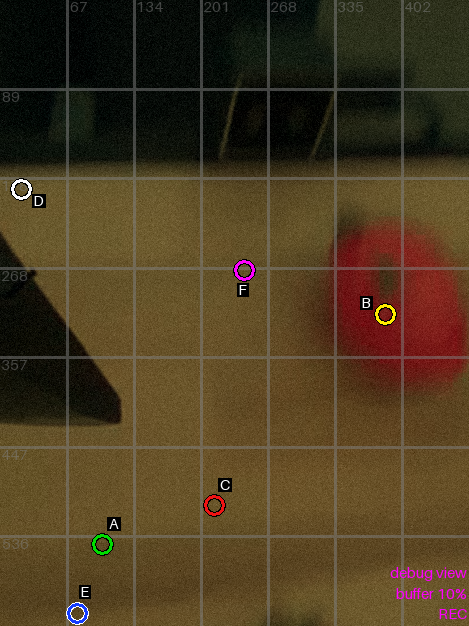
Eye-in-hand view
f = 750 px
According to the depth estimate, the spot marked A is 9.9 in from the camera.
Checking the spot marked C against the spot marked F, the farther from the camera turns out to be the spot marked F.
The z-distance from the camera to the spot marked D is 12.7 in.
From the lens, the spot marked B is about 11.1 in away.
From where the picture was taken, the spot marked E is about 9.4 in away.
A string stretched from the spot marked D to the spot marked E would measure 6.9 in.
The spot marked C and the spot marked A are 1.7 in apart.
